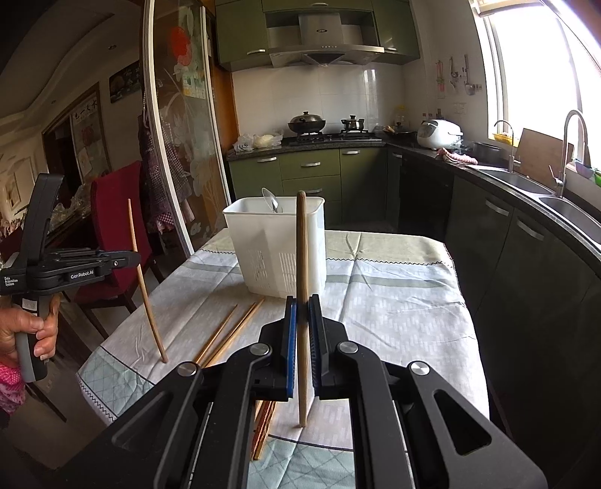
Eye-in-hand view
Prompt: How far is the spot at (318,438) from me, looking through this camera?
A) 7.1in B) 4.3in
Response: A

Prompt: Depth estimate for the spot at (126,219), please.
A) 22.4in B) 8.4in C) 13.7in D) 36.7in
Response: D

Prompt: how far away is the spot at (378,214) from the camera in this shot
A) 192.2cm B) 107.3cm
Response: A

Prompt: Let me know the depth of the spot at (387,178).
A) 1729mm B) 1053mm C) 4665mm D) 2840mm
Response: A

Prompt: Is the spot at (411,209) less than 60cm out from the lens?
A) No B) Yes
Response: A

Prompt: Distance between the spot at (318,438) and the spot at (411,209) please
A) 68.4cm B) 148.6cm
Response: B

